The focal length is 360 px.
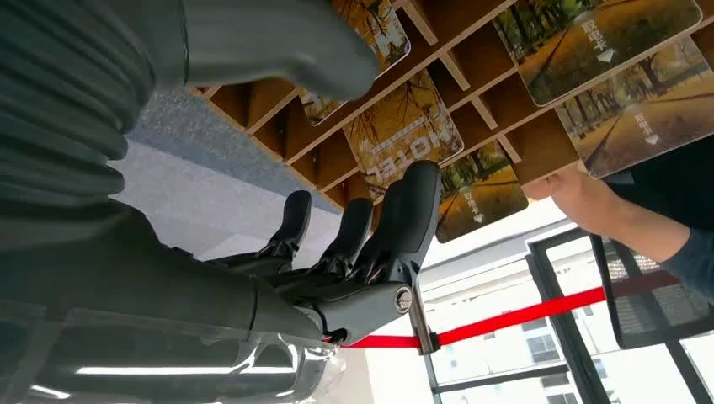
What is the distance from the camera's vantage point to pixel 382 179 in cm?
16.6
